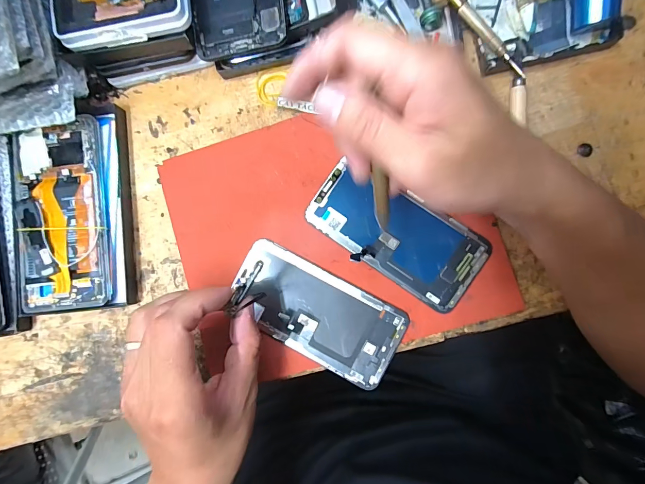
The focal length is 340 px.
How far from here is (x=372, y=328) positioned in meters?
0.274

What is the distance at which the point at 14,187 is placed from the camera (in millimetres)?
294

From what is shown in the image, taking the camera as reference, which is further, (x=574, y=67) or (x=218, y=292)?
(x=574, y=67)

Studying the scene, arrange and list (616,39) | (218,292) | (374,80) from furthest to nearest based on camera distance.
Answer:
(616,39) > (218,292) > (374,80)

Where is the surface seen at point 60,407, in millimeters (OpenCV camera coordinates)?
(-229, 145, 299)

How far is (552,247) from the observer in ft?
0.670

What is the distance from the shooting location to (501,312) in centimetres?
26.9

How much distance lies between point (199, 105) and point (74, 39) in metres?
0.094

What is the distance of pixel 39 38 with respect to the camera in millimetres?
240

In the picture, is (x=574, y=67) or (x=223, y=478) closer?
(x=223, y=478)

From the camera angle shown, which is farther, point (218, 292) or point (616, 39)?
point (616, 39)

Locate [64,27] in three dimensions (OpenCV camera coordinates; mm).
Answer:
(-188, -156, 249)

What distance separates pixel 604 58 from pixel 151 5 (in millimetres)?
347

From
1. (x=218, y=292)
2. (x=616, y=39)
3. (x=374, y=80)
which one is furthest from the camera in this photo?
(x=616, y=39)

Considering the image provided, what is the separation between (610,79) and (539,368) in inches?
23.11

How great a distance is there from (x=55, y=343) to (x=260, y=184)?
9.04 inches

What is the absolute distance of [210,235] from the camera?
28.9 centimetres

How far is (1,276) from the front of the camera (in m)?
0.293

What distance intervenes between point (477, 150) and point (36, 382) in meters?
0.389

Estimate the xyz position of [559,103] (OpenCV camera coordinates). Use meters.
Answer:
(0.190, -0.111, 0.274)

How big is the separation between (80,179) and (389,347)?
0.953 ft

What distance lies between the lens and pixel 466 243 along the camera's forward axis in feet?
0.886

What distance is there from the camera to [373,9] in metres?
0.284
